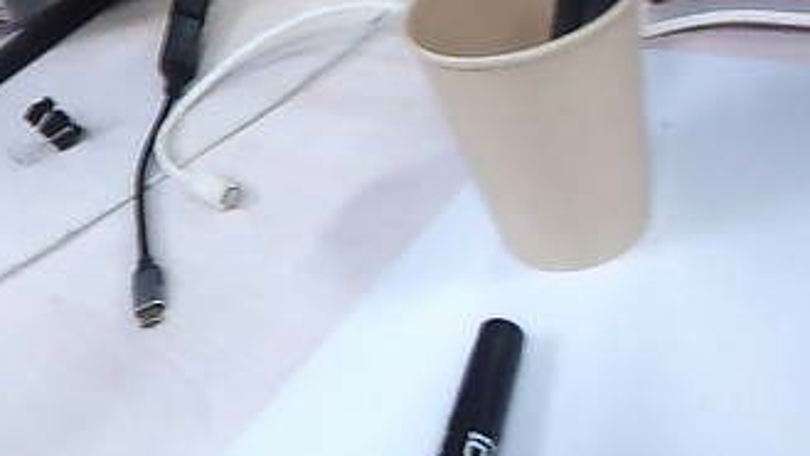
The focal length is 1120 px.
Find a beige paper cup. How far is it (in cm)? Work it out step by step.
Position in the image: (545, 119)
Endpoints: (459, 147), (637, 64)
Apparent size = √((637 - 459)² + (147 - 64)²) = 196 px
True size ≈ 6.2 cm
Depth = focal length × true size / apparent size = 1120 × 6.2 / 196 = 35.4 cm
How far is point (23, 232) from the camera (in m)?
0.515
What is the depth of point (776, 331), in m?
0.329
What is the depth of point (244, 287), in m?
0.428
